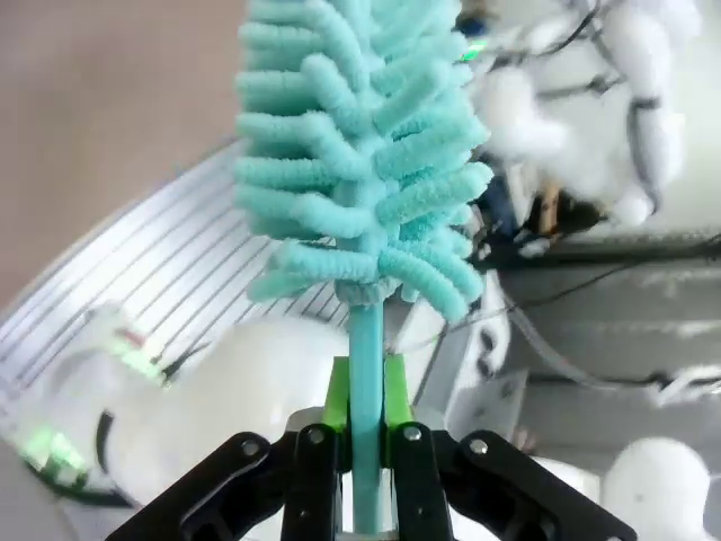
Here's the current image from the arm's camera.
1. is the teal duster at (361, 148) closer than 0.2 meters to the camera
Yes.
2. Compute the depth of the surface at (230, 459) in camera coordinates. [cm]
Estimated at 9.8 centimeters.
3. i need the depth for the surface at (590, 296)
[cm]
Depth: 303.8 centimeters.
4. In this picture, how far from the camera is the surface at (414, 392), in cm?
I'd estimate 87.3 centimeters.
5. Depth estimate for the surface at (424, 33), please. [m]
It's about 0.095 meters away.
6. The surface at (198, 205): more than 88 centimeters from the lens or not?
No.
